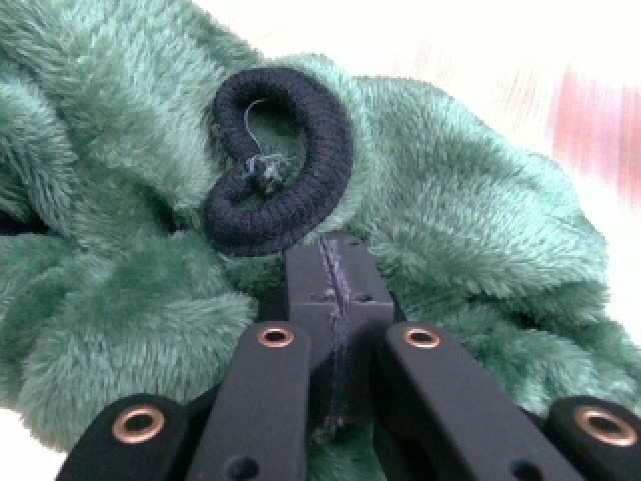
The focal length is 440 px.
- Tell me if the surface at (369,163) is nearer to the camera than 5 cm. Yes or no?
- no
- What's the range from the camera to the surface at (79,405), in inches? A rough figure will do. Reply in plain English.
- From the lens, the surface at (79,405) is about 3 in away.
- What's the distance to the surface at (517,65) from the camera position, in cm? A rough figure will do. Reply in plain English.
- Relative to the camera, the surface at (517,65) sits at a depth of 21 cm.
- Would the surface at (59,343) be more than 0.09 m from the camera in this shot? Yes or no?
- no
